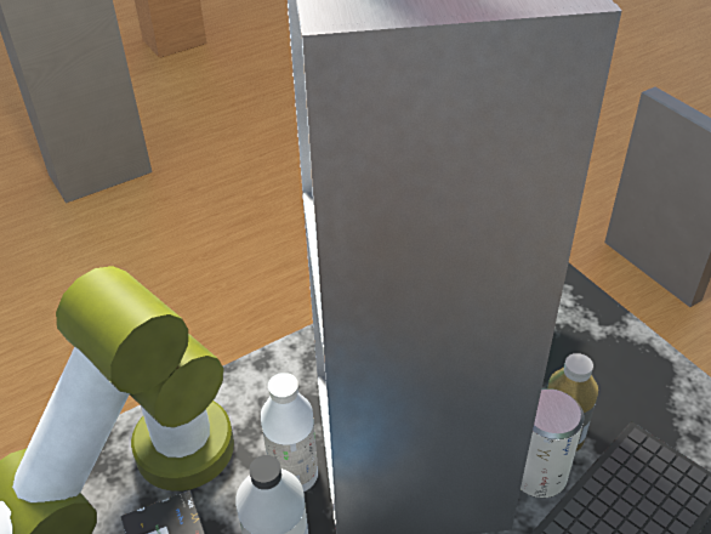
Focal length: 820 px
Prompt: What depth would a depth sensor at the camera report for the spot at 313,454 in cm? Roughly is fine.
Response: 93

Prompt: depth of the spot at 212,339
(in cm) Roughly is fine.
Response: 229

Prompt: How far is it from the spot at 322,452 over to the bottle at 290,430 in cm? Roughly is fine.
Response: 13

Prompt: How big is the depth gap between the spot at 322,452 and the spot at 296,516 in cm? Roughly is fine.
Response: 19

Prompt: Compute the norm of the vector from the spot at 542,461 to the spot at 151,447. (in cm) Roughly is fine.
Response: 45

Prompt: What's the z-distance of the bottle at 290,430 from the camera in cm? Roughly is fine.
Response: 87

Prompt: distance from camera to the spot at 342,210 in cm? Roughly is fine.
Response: 57

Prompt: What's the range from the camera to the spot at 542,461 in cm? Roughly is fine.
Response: 89

